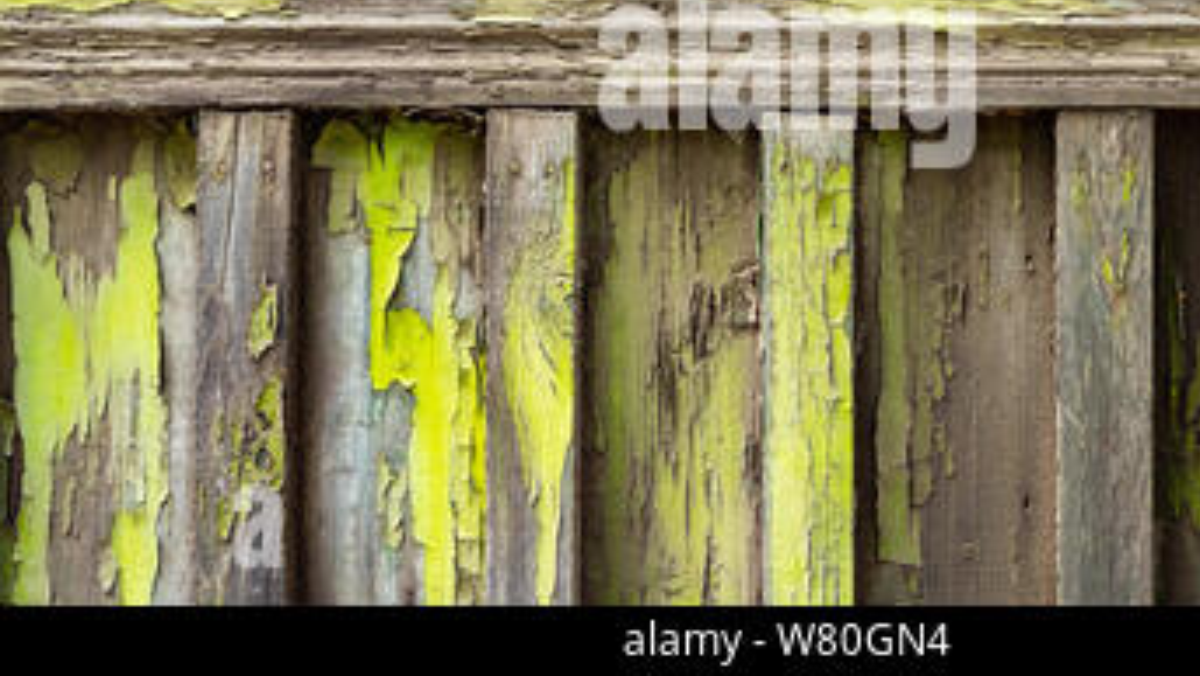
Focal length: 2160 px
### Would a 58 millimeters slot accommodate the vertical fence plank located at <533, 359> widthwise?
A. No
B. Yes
B.

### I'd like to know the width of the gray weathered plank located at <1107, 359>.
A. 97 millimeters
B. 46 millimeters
B.

